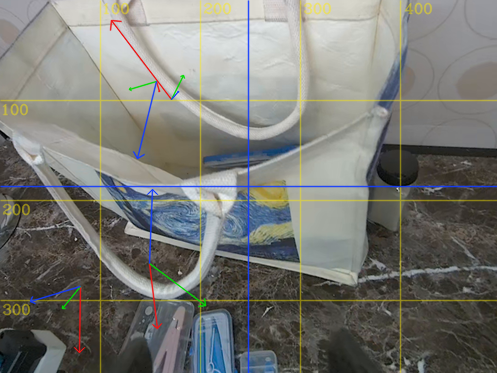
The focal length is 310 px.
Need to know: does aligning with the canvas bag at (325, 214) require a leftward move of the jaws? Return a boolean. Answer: False
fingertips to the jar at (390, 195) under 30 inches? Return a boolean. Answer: True
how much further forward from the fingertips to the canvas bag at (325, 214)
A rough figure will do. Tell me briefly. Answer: 6 inches.
